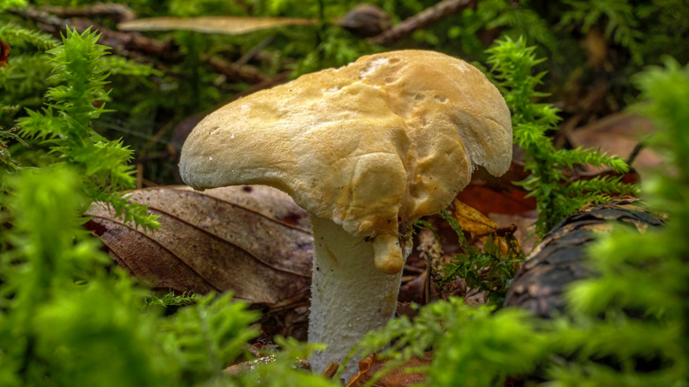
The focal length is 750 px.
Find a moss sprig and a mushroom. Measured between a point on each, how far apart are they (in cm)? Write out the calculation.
Moss sprig: pixel (79, 129), depth ≈ 14.7 cm
Mushroom: pixel (357, 170), depth ≈ 14.0 cm
Offset across the image ≈ 5.5 cm
Depth offset = 14.7 − 14.0 = 0.7 cm
Straight-line distance = √(offset across the image² + depth offset²) = √(5.5² + 0.7²) = 5.5 cm
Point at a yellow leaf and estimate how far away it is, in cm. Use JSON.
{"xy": [473, 220], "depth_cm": 19.3}
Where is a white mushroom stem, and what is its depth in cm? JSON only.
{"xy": [345, 294], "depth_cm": 16.6}
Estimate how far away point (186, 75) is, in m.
0.260
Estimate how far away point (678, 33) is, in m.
0.279
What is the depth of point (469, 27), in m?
0.278
